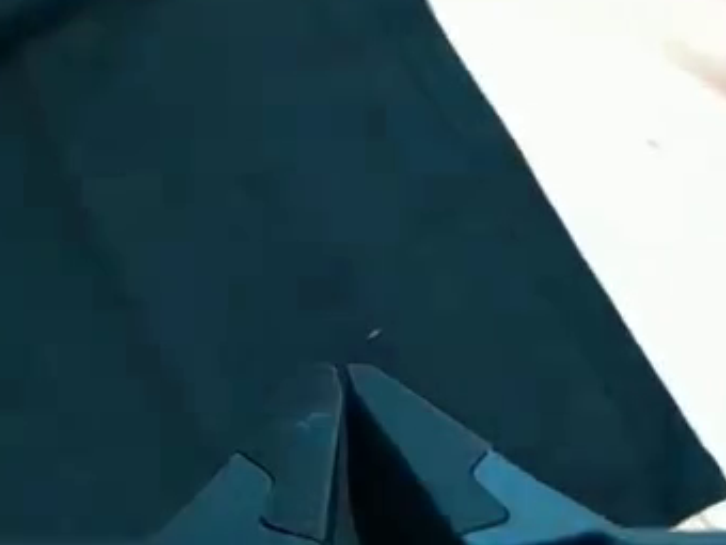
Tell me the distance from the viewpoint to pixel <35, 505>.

20.1 cm from the camera.

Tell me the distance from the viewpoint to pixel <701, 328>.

20.6 cm from the camera.

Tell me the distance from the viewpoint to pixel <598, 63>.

21.4 cm from the camera.

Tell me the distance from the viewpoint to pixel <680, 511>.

20.0 cm from the camera.

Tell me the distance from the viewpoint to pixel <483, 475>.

7.1 cm from the camera.

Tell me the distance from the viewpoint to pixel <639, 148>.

21.1 cm from the camera.

